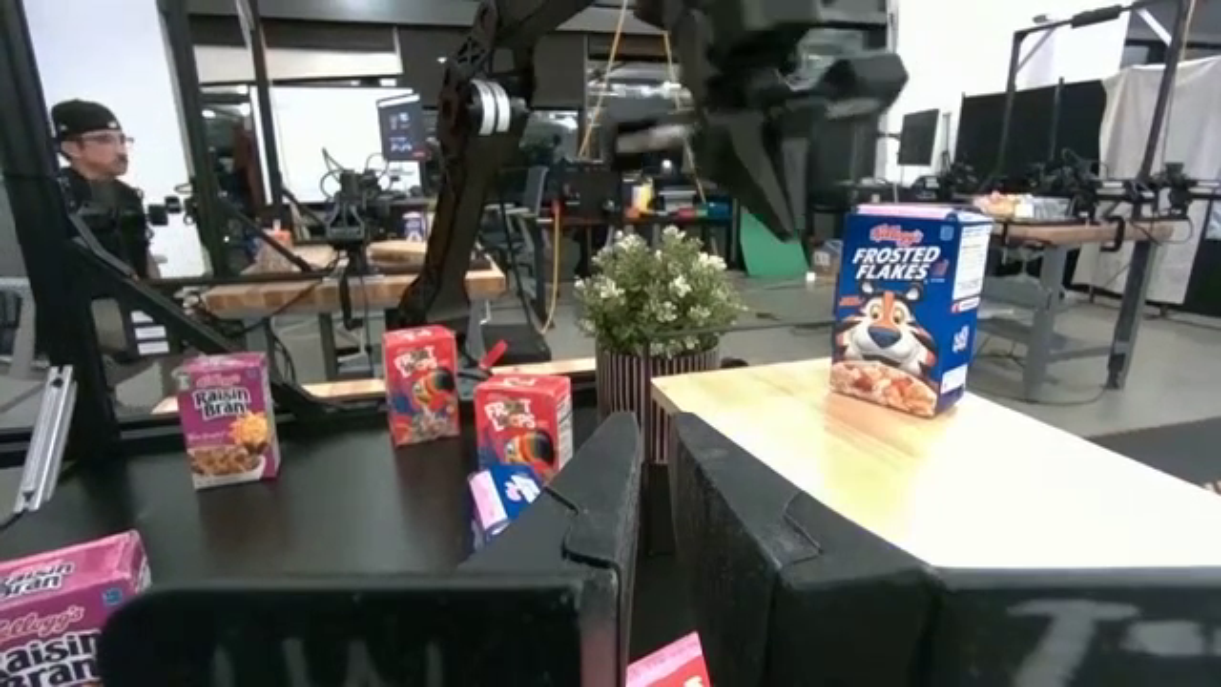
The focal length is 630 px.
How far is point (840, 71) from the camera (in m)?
0.365
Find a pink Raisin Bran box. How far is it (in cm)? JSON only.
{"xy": [65, 584], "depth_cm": 27.0}
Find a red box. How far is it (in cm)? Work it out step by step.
Pixel: (416, 350)
Edge pixels: (417, 329), (427, 439)
Apparent size = sqrt((427 - 417)^2 + (439 - 329)^2) = 110 px
Physical size ≈ 12.5 cm
Depth = focal length * physical size / apparent size = 630 * 12.5 / 110 = 71.6 cm
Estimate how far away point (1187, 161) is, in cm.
357.2
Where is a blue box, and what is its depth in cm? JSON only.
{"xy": [506, 487], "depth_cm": 34.3}
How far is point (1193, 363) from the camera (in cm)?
380.9
